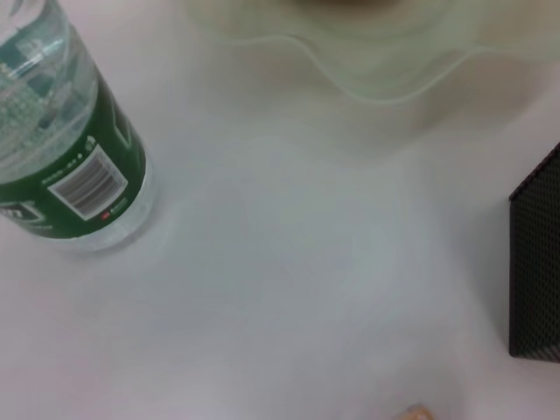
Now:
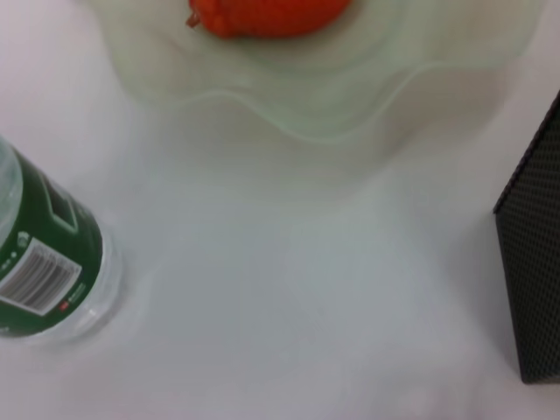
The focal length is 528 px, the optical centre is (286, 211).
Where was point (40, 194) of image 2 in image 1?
[108, 105]
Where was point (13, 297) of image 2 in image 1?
[68, 196]
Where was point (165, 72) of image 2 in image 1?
[217, 13]
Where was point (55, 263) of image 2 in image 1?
[109, 173]
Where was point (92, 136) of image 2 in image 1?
[137, 63]
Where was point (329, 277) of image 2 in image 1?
[347, 234]
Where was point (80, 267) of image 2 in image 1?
[126, 181]
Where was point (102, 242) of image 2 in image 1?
[146, 164]
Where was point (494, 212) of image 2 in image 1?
[510, 199]
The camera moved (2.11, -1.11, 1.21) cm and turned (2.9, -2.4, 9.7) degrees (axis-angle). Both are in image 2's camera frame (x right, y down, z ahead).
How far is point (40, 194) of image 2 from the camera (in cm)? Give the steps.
Match in image 1: (108, 105)
Lens distortion: small
Without the rotation = (108, 105) rotated by (-2.9, 2.4, -9.7) degrees = (121, 163)
Parallax in x = 121 − 40 = 81 px
Pixels from centre = 121 − 286 = -165 px
Depth = (focal length × move right − pixels from centre × move ahead) ÷ parallax = (528 × 2.11 − (-165) × 1.21) ÷ 81 = (1114.08 − (-199.65)) ÷ 81 = 1313.73 ÷ 81 = 16.2 cm
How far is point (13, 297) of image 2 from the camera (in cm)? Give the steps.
Match in image 1: (68, 196)
Lens distortion: small
Without the rotation = (68, 196) rotated by (-2.9, 2.4, -9.7) degrees = (96, 257)
Parallax in x = 96 − 13 = 83 px
Pixels from centre = 96 − 286 = -190 px
Depth = (focal length × move right − pixels from centre × move ahead) ÷ parallax = (528 × 2.11 − (-190) × 1.21) ÷ 83 = (1114.08 − (-229.9)) ÷ 83 = 1343.98 ÷ 83 = 16.2 cm
